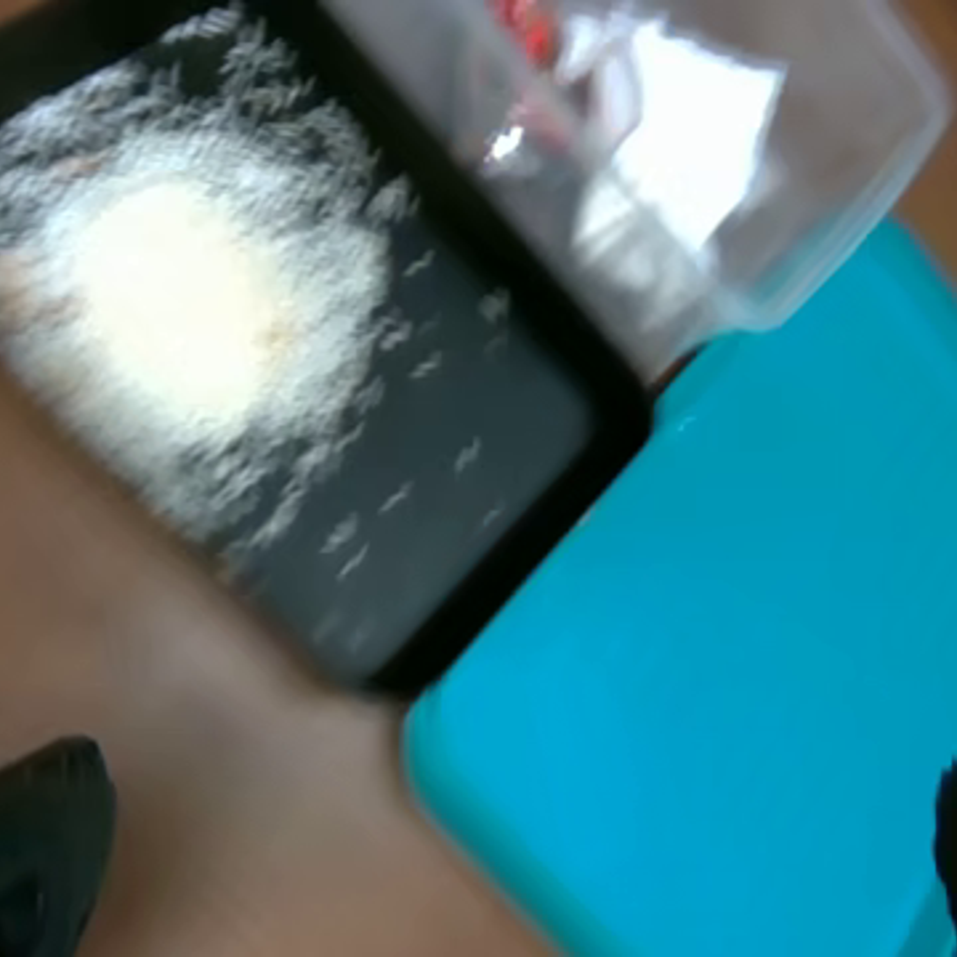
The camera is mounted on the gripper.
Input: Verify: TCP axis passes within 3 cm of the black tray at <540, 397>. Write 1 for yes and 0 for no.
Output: 0
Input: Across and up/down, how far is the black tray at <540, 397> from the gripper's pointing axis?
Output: right 0.5 cm / down 6.9 cm
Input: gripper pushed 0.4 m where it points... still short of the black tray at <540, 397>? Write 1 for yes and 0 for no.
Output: 0
